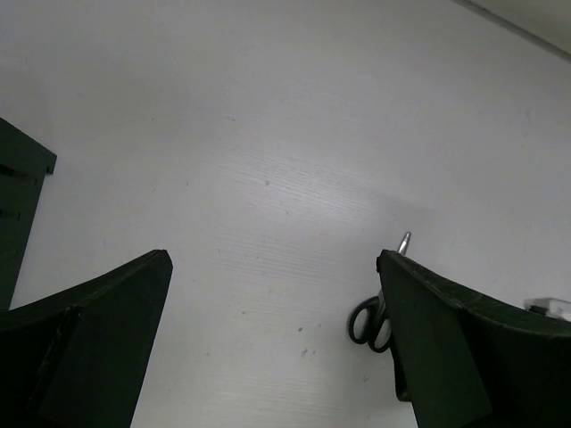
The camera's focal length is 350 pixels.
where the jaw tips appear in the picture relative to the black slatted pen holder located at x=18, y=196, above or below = below
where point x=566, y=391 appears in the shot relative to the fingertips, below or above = below
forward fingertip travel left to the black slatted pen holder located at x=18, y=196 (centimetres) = 11
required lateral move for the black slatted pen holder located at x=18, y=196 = left
